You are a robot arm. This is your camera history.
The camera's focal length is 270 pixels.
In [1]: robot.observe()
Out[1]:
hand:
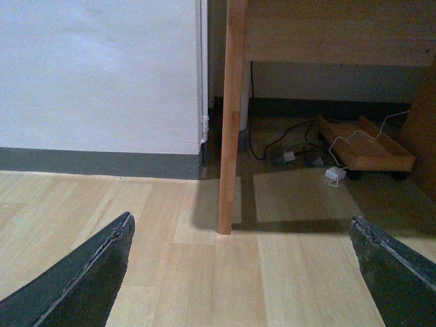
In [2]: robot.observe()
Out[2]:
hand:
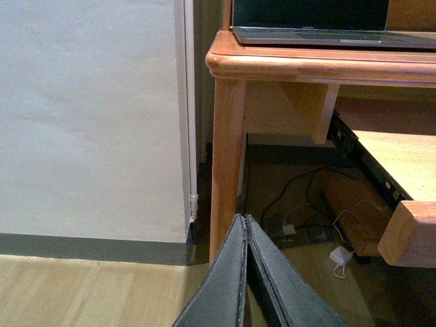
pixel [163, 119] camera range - 68.1cm
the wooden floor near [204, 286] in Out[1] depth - 66.0cm
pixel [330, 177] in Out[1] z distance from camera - 106.7cm
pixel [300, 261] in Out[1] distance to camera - 72.5cm
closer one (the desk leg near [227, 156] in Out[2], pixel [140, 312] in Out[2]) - The desk leg near [227, 156] in Out[2]
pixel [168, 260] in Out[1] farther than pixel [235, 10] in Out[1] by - 21.1cm
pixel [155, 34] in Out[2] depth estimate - 57.6cm
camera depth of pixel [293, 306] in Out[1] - 61.5cm
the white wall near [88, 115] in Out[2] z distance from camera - 67.8cm
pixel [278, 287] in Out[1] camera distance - 65.6cm
